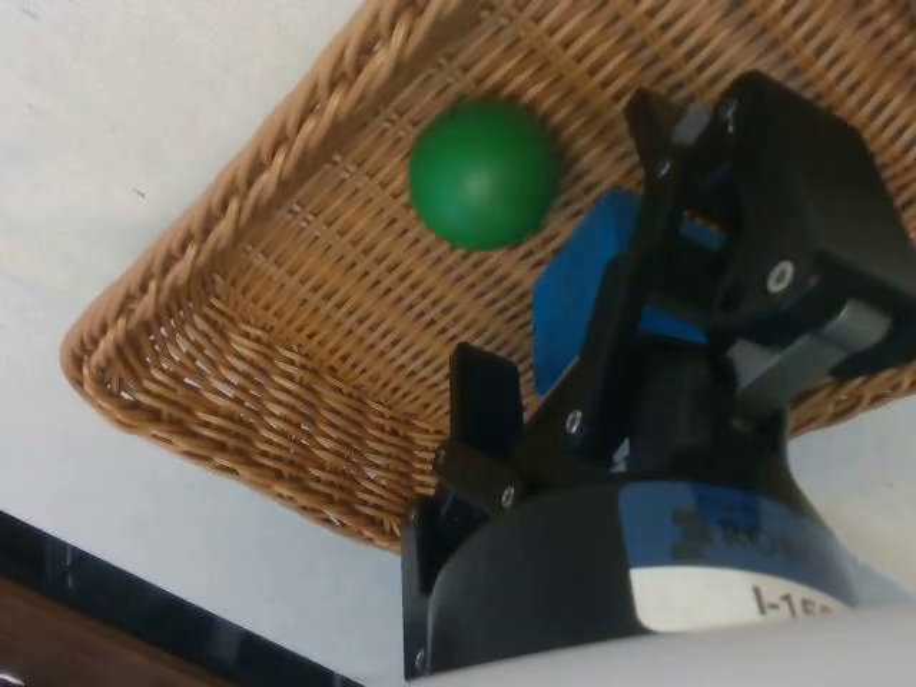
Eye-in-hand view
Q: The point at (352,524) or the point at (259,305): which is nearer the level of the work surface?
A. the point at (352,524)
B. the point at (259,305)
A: B. the point at (259,305)
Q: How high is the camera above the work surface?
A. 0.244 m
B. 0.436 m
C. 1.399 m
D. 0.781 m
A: A. 0.244 m
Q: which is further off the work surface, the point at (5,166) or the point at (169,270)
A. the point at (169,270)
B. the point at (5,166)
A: A. the point at (169,270)
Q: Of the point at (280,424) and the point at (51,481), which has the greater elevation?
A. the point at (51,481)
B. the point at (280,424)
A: B. the point at (280,424)
